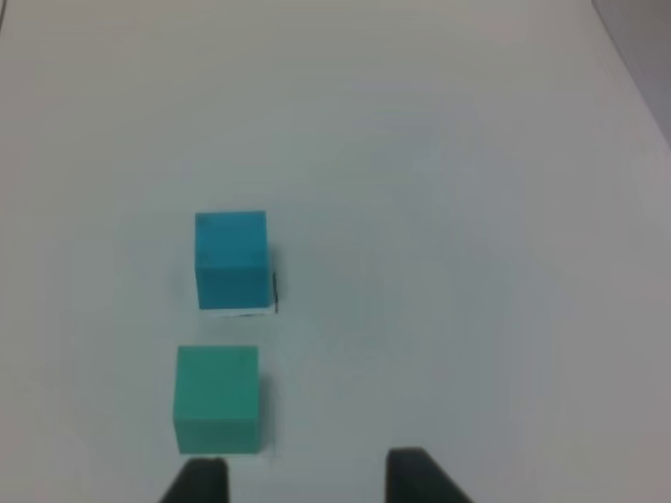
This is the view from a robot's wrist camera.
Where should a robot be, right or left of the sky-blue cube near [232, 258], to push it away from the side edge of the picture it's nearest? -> left
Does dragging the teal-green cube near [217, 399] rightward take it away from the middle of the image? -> no
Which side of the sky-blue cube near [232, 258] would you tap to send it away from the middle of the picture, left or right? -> right
